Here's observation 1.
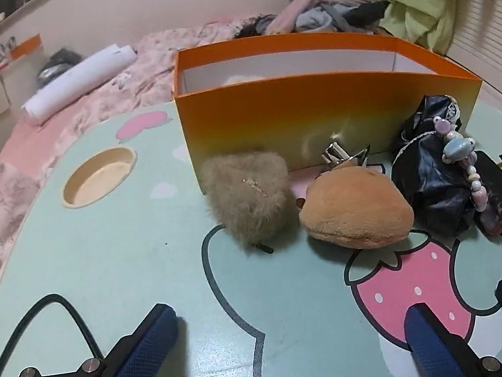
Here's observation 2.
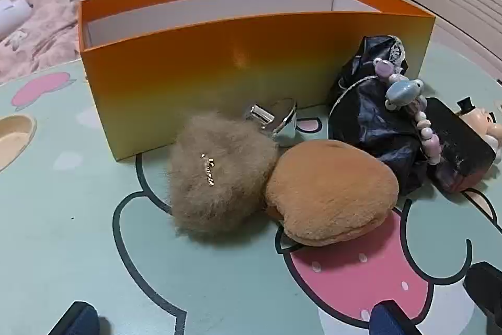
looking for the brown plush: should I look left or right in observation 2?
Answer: right
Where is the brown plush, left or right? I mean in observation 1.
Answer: right
